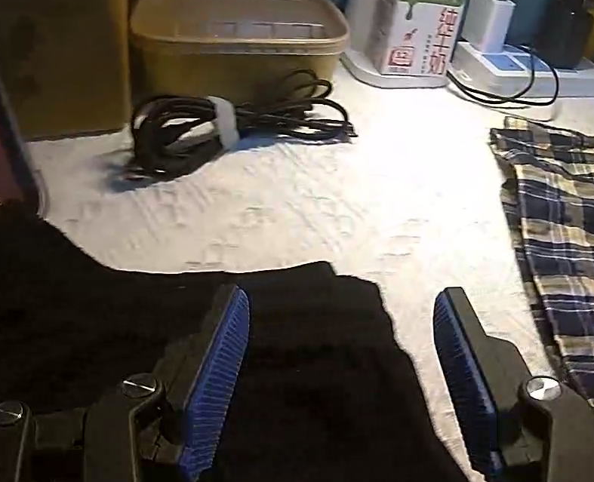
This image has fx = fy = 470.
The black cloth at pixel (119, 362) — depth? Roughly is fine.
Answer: Approximately 16 centimeters.
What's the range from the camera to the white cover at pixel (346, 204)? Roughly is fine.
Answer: I'd say 26 centimeters.
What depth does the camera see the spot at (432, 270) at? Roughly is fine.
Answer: 24 centimeters or so.
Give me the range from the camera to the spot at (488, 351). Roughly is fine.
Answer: About 9 centimeters from the camera.
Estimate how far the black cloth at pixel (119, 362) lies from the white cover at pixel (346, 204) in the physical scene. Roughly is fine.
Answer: My estimate is 15 centimeters.
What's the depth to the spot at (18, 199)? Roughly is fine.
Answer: The depth is 19 centimeters.
